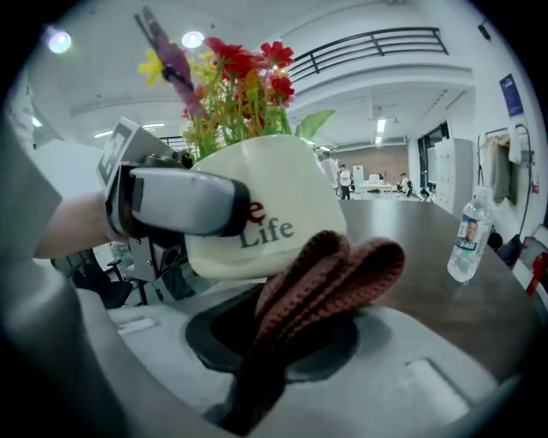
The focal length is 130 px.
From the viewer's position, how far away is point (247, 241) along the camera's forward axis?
6.1 cm

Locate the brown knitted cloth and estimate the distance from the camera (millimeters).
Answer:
(330, 278), 58 millimeters

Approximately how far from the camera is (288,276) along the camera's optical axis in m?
0.067

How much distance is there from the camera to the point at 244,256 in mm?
61

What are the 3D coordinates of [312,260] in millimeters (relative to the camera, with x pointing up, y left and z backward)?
(-21, -19, -66)

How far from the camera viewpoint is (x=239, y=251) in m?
0.061

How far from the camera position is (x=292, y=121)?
2783 millimetres

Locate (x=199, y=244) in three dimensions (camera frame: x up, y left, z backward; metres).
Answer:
(-0.013, 0.041, -0.064)

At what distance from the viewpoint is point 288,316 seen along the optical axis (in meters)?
0.059

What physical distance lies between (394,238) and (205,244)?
512mm

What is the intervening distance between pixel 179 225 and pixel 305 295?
63 mm

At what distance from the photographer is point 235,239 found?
0.060 m

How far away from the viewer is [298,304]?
59 mm
